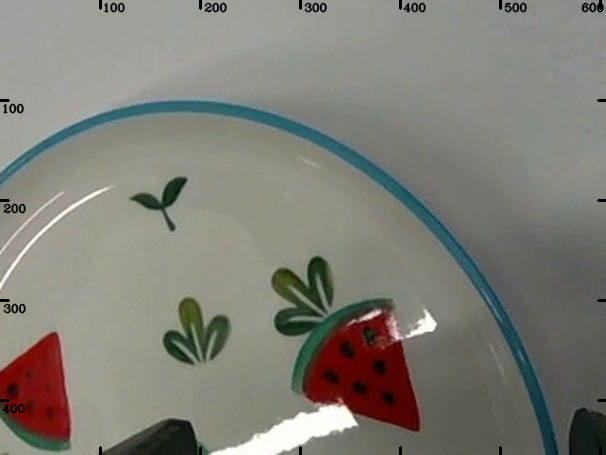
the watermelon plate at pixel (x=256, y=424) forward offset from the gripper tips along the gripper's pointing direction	2.5 cm
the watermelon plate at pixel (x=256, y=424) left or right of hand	Left
